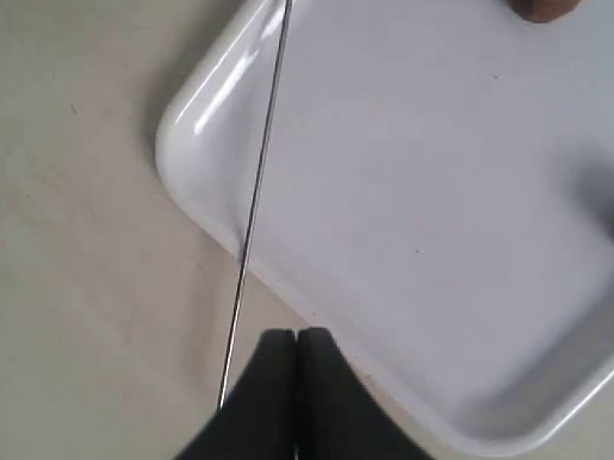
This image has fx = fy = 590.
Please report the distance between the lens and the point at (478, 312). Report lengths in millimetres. The depth is 231 mm.
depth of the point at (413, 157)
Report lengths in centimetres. Approximately 23.0 cm.
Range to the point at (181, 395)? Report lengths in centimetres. 25.8 cm, roughly.
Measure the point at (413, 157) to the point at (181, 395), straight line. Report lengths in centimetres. It comes to 14.2 cm.
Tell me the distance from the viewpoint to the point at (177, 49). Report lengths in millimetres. About 245 mm from the camera.
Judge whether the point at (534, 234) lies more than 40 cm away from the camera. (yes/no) no
